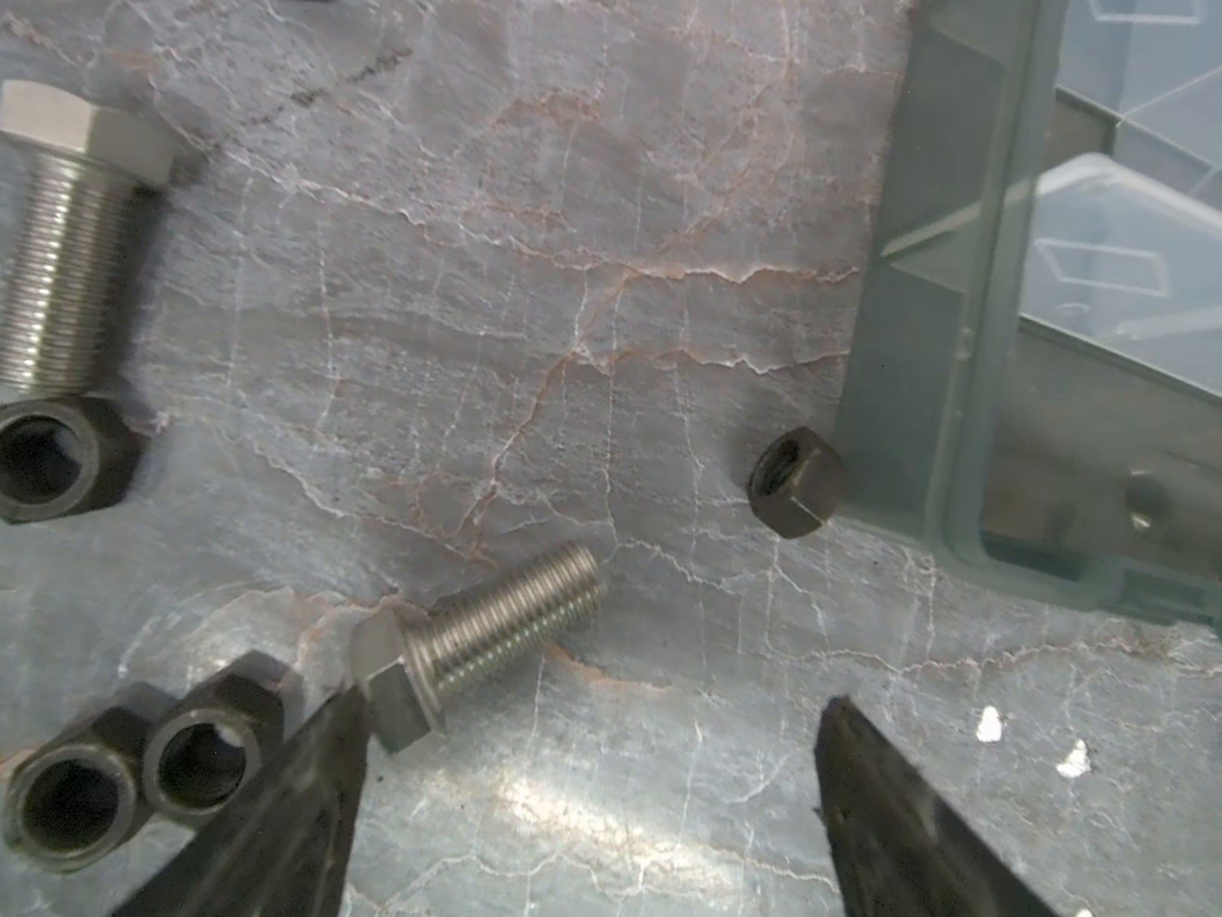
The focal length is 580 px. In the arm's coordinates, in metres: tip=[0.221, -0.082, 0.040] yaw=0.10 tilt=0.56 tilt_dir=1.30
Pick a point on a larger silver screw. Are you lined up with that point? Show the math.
Larger silver screw: at (103, 152)
Spot straight below the gripper: (548, 642)
Error right in the picture ≈ -0.081 m
Error up in the picture ≈ 0.090 m
Picture right, in the arm's axes = (cos(yaw), sin(yaw)) = (cos(0.10), sin(0.10)) = (0.995, 0.100)
Picture up, in the arm's axes = (-sin(yaw), cos(yaw)) = (-0.100, 0.995)
Move = error right * picture right + error up * picture up = -0.081 * (0.995, 0.100) + 0.090 * (-0.100, 0.995) = (-0.090, 0.081) m
Target = tip + move = (0.221, -0.082) + (-0.090, 0.081) = (0.131, -0.001) m
Distance to move = sqrt((-0.090)^2 + 0.081^2) = 0.121 m
Lined up (within 0.02 m)? 0.121 >= 0.02, so no
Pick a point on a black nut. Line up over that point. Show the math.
Black nut: at (57, 451)
Spot straight below the gripper: (548, 642)
Error right in the picture ≈ -0.097 m
Error up in the picture ≈ 0.041 m
Picture right, in the arm's axes = (cos(yaw), sin(yaw)) = (cos(0.10), sin(0.10)) = (0.995, 0.100)
Picture up, in the arm's axes = (-sin(yaw), cos(yaw)) = (-0.100, 0.995)
Move = error right * picture right + error up * picture up = -0.097 * (0.995, 0.100) + 0.041 * (-0.100, 0.995) = (-0.101, 0.031) m
Target = tip + move = (0.221, -0.082) + (-0.101, 0.031) = (0.120, -0.051) m
Distance to move = sqrt((-0.101)^2 + 0.031^2) = 0.106 m
Already lined up (within 0.02 m)? 0.106 >= 0.02, so no
